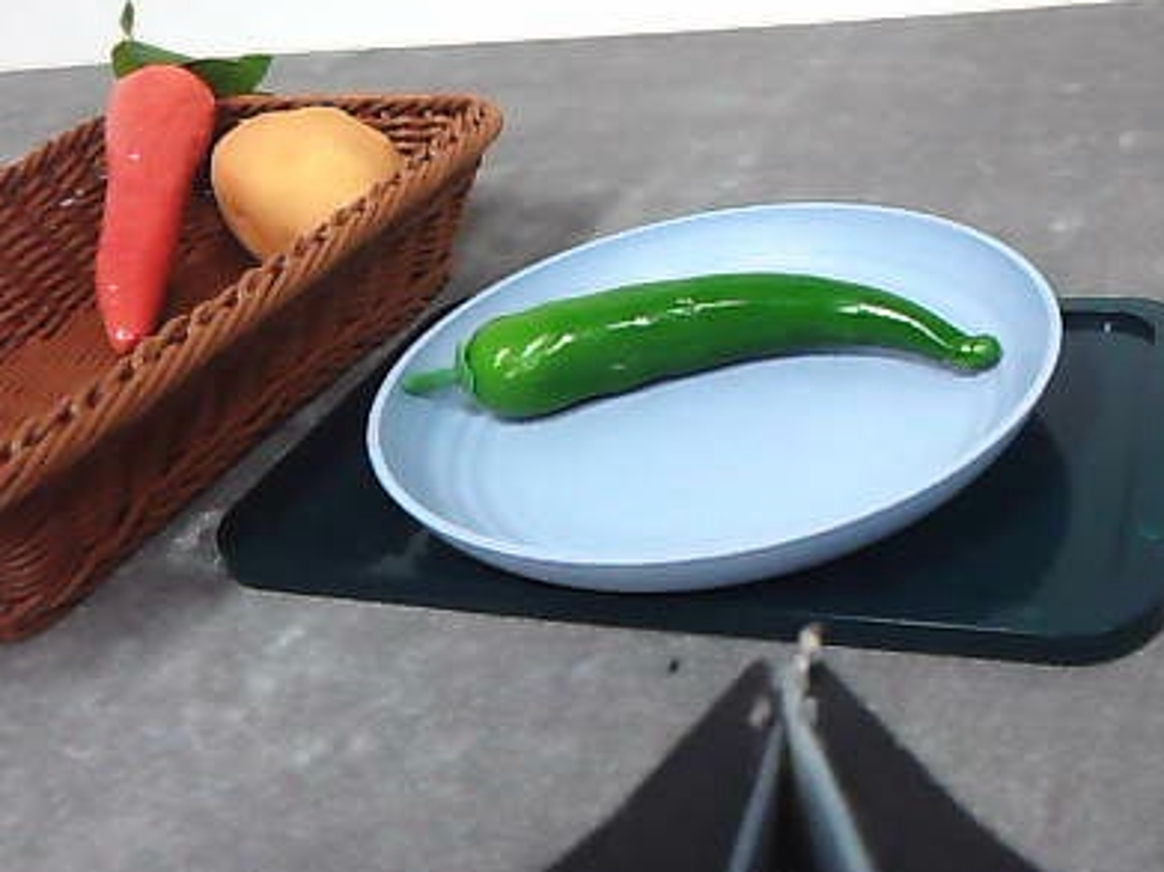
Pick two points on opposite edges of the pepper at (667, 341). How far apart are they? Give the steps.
True span ≈ 14.7 cm
Opposite edges: (454, 365), (937, 312)
Span in the image = √((937 - 454)² + (365 - 312)²) = 486 px
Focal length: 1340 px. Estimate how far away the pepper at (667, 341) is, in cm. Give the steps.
Distance from the camera = focal length · true span / span in the image = 1340 · 14.7 / 486 = 40.5 cm
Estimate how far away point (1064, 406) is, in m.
0.387
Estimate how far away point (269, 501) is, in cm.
40.4
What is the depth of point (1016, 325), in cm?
39.0
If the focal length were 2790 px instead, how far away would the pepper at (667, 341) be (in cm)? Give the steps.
Distance from the camera = focal length · true span / span in the image = 2790 · 14.7 / 486 = 84.4 cm
